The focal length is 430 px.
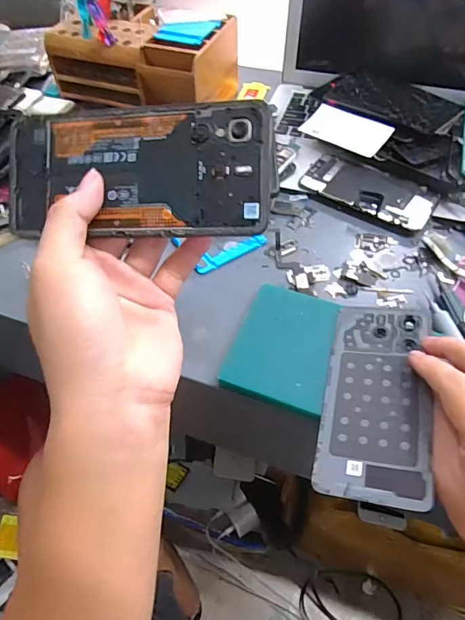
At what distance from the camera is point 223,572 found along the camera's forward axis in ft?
2.953

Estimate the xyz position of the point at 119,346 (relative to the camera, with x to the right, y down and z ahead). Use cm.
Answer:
(-5.7, 1.9, 22.0)

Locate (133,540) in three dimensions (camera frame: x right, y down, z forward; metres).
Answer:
(-0.056, 0.129, 0.242)

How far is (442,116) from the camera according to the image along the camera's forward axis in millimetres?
495

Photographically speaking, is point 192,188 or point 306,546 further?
point 306,546

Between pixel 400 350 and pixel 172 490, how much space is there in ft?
1.851

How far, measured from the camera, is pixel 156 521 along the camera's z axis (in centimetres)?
25.3

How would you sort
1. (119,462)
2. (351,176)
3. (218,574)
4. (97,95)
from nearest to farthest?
(119,462), (351,176), (97,95), (218,574)

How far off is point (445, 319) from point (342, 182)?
19.7 cm

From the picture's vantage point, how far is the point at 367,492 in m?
0.278

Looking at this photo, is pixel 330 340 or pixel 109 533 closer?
pixel 109 533

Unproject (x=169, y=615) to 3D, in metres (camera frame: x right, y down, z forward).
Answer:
(-0.071, 0.345, 0.487)

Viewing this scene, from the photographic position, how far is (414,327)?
0.347 meters

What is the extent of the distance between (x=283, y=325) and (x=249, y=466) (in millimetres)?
476

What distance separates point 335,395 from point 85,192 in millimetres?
223

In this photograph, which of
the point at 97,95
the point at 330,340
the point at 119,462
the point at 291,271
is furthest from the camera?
the point at 97,95

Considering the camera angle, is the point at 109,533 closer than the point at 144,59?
Yes

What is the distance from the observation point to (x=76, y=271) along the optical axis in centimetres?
21.6

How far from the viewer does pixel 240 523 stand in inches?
28.40

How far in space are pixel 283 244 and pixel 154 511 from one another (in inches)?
11.22

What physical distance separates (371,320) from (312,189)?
0.190 meters

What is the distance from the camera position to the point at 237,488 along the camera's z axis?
75.7 centimetres

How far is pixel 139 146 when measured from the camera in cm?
25.4
